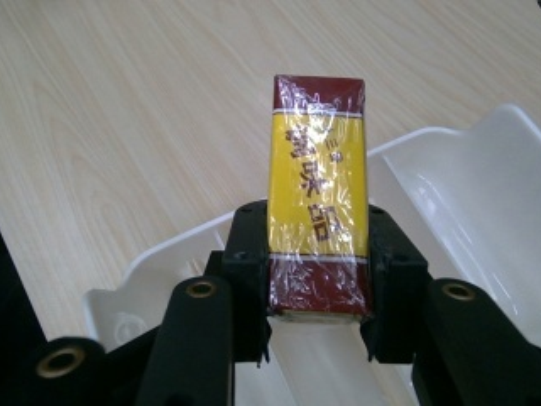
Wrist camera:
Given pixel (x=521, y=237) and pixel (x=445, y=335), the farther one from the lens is pixel (x=521, y=237).
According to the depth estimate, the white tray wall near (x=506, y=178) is 0.212 meters from the camera.
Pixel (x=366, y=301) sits 0.081 meters from the camera.
